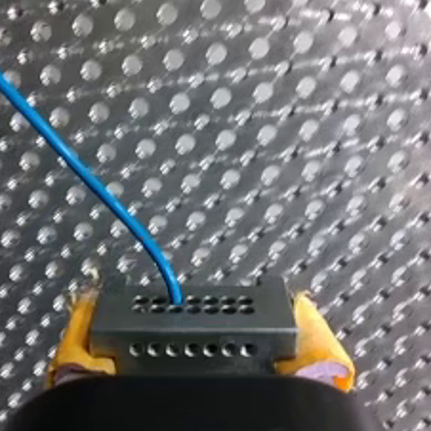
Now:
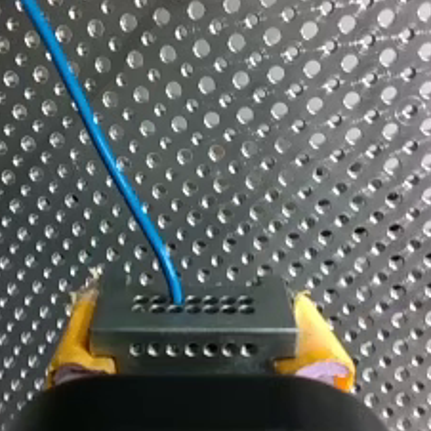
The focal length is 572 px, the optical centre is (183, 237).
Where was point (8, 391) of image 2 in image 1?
out of view
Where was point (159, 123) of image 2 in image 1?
out of view
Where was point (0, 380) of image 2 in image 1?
out of view
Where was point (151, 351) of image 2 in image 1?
moved
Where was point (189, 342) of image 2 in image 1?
moved
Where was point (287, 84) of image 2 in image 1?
out of view
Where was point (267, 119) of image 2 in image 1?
out of view
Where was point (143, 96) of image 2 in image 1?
out of view
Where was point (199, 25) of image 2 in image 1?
out of view
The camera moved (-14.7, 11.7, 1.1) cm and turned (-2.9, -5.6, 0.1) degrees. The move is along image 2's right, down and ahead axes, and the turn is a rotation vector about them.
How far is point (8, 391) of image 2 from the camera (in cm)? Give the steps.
In image 1: out of view, so can't triangulate
Depth by eye ≈ 44.8 cm
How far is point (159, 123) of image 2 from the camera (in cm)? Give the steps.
In image 1: out of view, so can't triangulate
Depth by eye ≈ 34.8 cm
